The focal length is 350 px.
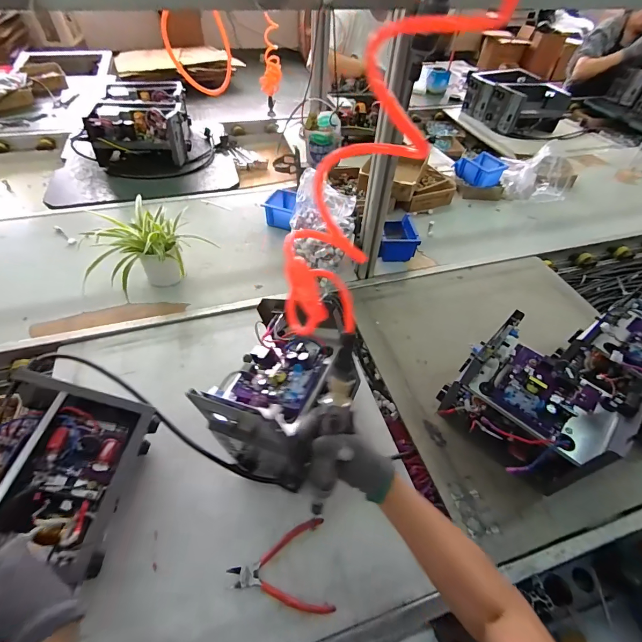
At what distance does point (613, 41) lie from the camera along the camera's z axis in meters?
1.844

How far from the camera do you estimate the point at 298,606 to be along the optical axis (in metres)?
0.471

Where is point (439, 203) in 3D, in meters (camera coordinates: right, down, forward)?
(0.388, -0.385, 1.133)

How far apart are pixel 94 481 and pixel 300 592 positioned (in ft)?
1.045

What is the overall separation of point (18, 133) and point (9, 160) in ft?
0.404

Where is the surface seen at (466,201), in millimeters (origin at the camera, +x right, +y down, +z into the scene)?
(499, -413, 1193)

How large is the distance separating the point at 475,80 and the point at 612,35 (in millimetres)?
872

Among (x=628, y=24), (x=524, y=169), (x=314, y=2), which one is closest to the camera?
(x=314, y=2)

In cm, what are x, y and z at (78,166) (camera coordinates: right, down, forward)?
(-85.7, -54.6, 122.7)

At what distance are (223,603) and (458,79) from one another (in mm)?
2661

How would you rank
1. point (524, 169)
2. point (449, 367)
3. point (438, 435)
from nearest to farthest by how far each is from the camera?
1. point (438, 435)
2. point (449, 367)
3. point (524, 169)

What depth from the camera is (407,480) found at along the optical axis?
0.585 meters

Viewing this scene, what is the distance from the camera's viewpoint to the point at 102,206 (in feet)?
3.538

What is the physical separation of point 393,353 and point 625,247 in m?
0.901

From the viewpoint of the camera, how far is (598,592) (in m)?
0.504

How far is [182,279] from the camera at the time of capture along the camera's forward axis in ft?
2.844

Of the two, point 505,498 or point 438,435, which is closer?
point 505,498

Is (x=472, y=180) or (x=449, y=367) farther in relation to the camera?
(x=472, y=180)

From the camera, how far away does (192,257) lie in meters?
0.937

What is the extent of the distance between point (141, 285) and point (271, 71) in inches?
46.41

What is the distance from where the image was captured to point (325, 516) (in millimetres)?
533

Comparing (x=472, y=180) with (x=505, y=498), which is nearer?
(x=505, y=498)

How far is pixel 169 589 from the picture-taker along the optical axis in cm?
48.7
